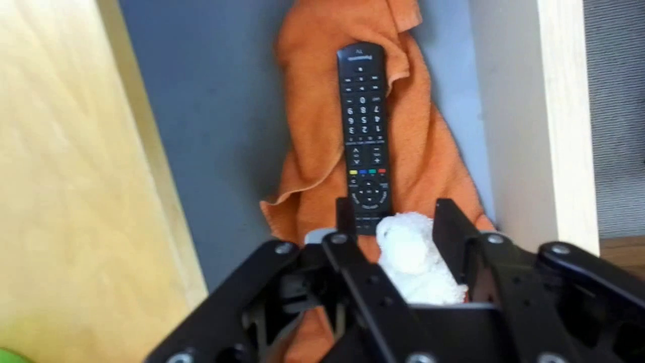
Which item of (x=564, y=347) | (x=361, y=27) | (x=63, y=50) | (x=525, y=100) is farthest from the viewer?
(x=361, y=27)

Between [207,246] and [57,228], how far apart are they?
0.670 feet

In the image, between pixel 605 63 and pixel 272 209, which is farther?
pixel 605 63

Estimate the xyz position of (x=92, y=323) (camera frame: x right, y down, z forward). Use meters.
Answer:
(-0.184, 0.112, 0.295)

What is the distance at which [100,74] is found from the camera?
0.240m

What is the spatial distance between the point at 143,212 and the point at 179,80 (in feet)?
0.697

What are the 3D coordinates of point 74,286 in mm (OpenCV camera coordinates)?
(-195, 81, 288)

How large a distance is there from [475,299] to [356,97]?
0.304 m

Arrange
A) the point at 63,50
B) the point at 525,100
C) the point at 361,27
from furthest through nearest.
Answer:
1. the point at 361,27
2. the point at 525,100
3. the point at 63,50

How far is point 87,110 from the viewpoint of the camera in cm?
24.8

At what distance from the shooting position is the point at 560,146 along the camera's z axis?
25.8 cm

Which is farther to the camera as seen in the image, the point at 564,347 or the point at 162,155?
the point at 162,155

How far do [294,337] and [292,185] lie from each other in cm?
16.7

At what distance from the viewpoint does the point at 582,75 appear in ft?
0.803

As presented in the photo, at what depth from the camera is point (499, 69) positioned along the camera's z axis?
0.330m

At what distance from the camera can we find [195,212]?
46.1 centimetres

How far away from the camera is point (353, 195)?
41.6 cm

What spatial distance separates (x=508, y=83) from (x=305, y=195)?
23.7cm

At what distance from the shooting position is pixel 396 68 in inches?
14.98

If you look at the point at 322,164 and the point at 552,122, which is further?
the point at 322,164

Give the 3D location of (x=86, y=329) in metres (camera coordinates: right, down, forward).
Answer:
(-0.191, 0.118, 0.297)

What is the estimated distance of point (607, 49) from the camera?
0.899 m

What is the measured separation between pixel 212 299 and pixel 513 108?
0.305m
